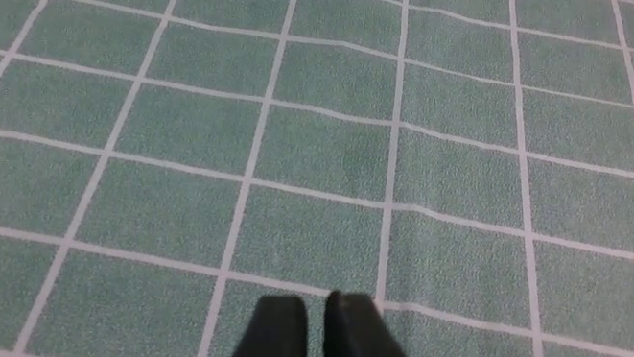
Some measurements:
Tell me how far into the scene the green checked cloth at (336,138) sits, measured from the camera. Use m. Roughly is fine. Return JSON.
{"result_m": 0.31}
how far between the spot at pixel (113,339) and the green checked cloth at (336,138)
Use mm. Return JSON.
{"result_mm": 110}
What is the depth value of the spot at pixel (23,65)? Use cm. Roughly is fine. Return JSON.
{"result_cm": 31}
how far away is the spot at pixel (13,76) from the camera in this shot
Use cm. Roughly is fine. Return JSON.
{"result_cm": 31}
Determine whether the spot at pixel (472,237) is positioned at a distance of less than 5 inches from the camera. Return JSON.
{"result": false}
